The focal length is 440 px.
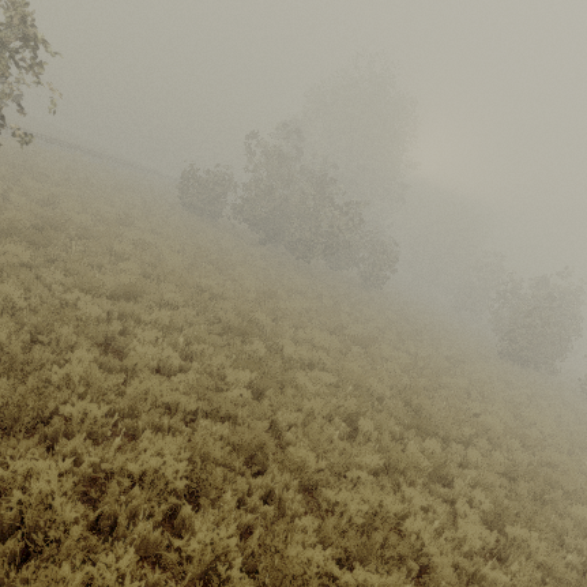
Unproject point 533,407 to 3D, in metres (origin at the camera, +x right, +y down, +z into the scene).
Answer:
(9.52, 4.53, 15.96)

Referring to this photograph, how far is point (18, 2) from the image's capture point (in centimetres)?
907

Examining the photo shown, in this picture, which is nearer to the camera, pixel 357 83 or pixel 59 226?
pixel 59 226

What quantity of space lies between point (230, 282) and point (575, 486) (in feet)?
39.9

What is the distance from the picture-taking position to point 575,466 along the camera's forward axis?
10458mm

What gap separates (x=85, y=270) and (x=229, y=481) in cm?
707

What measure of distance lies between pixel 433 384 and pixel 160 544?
10.6m

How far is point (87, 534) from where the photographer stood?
3990mm

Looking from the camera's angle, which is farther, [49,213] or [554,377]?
[554,377]

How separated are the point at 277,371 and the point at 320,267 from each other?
2498 cm

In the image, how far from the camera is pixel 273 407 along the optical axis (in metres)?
7.46

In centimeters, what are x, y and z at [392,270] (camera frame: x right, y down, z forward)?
(727, -157, 3102)

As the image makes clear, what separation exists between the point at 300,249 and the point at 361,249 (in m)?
6.43

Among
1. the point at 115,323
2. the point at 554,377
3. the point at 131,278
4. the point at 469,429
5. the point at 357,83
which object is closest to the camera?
the point at 115,323

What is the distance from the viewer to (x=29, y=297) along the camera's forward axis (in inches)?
346

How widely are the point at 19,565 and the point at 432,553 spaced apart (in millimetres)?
4496

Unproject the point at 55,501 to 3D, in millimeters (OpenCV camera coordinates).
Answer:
(-2102, 1875, 3959)

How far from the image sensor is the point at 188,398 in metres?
6.94

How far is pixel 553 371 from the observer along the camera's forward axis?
26.4m

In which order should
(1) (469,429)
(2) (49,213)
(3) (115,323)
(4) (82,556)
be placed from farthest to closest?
(2) (49,213) → (1) (469,429) → (3) (115,323) → (4) (82,556)

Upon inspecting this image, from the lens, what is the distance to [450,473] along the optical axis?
7.99m

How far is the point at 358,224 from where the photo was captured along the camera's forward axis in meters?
26.5

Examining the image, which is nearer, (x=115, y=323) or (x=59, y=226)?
(x=115, y=323)
